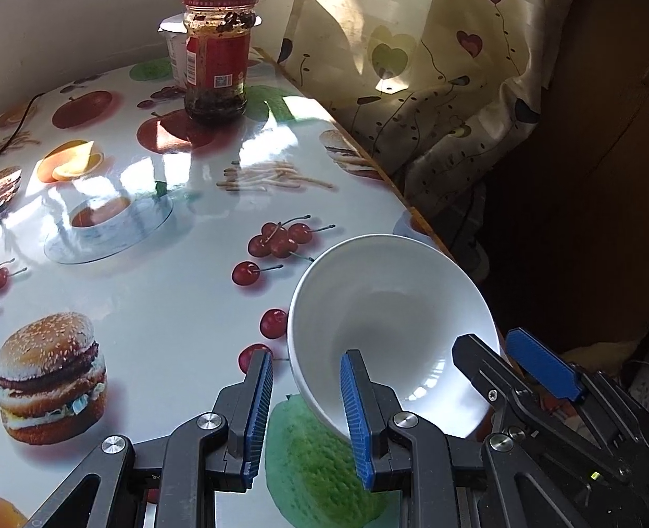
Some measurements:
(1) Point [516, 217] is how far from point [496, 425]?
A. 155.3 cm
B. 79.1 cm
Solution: B
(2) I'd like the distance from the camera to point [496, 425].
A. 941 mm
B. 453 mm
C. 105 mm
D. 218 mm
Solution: C
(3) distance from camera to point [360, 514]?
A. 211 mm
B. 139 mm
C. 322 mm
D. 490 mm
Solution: B
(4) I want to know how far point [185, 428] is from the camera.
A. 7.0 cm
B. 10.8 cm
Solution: A
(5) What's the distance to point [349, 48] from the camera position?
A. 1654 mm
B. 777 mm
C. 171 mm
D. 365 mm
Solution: D
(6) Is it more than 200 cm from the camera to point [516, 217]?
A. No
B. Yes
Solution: A
